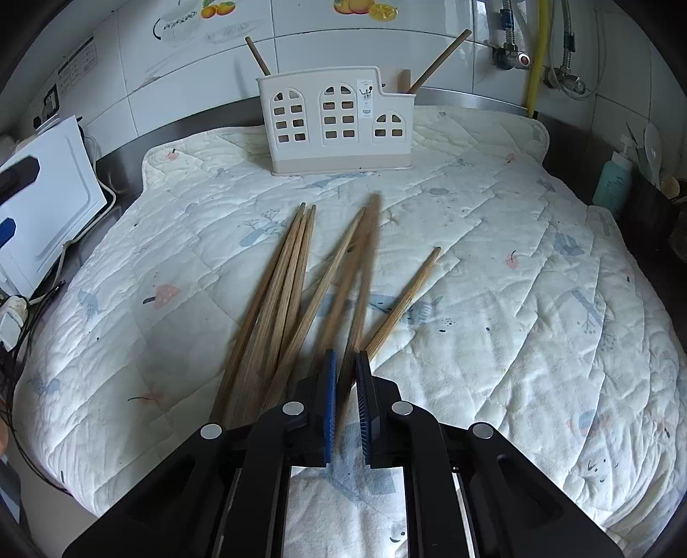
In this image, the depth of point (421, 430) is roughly 6.9 cm.
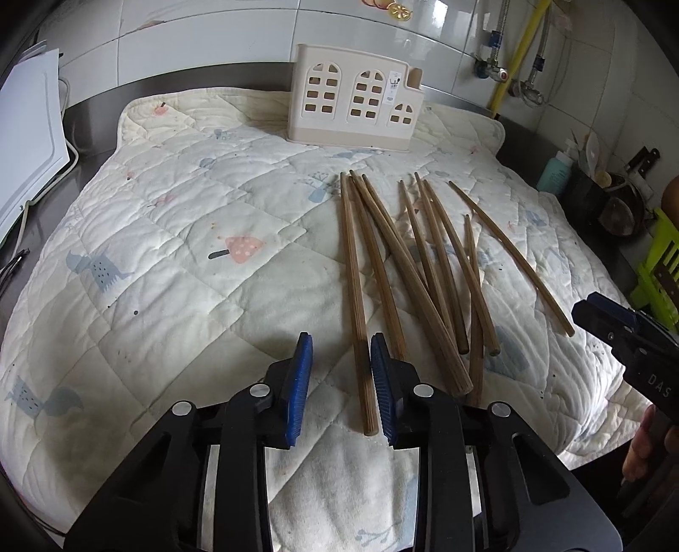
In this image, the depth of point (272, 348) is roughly 12.7 cm.
